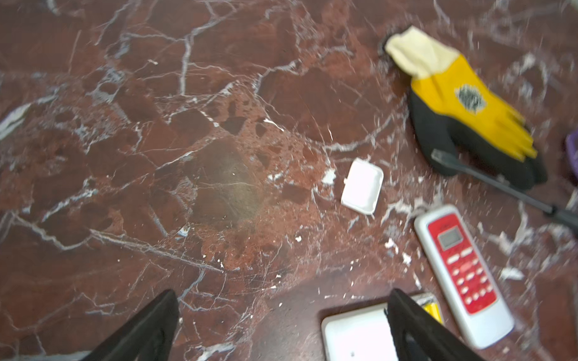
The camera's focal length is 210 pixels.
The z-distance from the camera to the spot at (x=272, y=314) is 21.6 centimetres.
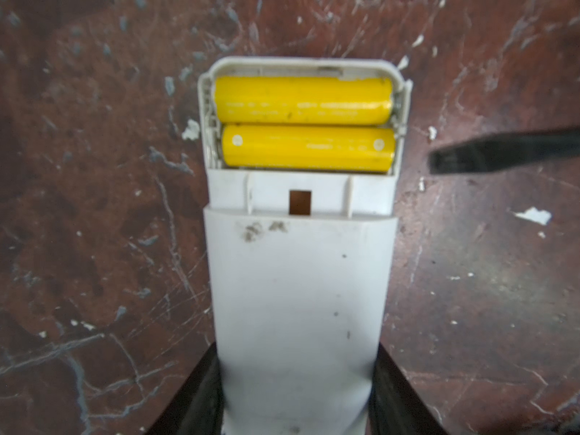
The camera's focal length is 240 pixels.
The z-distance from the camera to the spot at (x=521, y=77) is 6.6 centimetres.
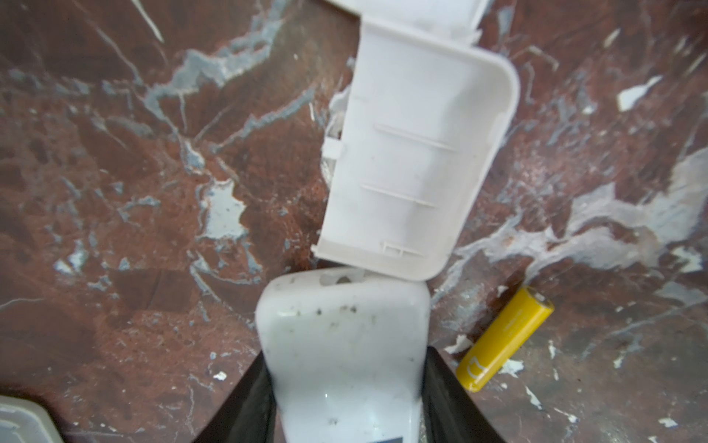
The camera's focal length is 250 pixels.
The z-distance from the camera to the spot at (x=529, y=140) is 6.9 centimetres.
